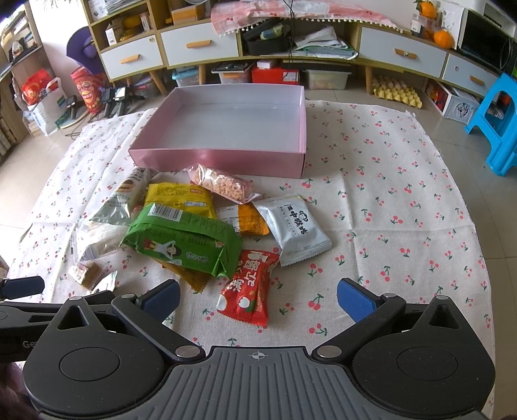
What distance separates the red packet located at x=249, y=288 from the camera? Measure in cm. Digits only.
21.3
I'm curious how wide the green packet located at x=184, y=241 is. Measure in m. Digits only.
0.050
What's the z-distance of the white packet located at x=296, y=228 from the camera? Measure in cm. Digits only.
24.8
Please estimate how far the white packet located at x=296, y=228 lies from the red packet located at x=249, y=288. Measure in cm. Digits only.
7.9
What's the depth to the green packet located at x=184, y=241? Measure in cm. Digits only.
19.7
